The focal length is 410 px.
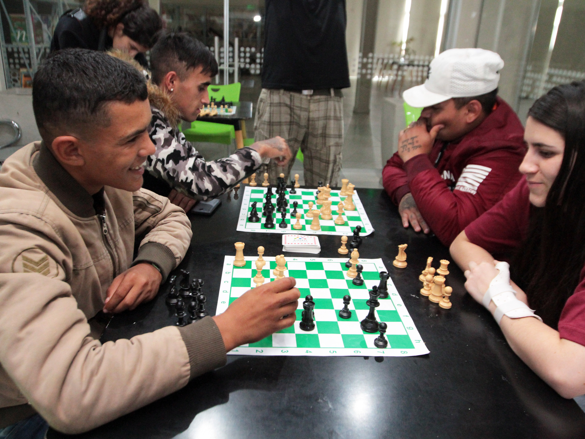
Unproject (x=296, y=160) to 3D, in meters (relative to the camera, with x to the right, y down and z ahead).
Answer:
(0.06, -0.81, 5.61)

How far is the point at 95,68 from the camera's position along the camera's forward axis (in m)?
1.06

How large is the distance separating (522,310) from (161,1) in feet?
17.2

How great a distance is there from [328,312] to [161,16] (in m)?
4.37

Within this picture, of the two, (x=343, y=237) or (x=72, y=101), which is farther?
(x=343, y=237)

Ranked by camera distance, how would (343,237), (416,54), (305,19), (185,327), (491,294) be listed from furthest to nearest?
(416,54) → (305,19) → (343,237) → (491,294) → (185,327)

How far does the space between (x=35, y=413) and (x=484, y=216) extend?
5.13ft

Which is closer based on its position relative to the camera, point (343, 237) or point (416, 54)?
point (343, 237)

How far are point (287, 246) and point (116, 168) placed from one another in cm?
64

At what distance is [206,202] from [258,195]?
0.91 ft

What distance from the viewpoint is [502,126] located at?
73.6 inches

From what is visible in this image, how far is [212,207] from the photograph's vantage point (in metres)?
1.82

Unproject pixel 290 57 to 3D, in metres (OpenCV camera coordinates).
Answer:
(-0.02, -1.13, 2.88)

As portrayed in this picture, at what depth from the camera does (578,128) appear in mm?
1170

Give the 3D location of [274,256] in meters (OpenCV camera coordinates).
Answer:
(-0.06, 0.13, 1.44)

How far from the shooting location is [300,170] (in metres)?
5.26

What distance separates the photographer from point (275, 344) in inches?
40.2

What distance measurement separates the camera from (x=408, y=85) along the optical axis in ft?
17.2

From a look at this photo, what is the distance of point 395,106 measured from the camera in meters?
4.57

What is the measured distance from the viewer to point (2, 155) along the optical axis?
13.1ft

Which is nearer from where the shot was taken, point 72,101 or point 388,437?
point 388,437

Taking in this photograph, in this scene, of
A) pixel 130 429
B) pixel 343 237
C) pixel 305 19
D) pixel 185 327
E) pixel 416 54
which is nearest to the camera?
pixel 130 429

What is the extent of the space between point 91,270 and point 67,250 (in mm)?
140
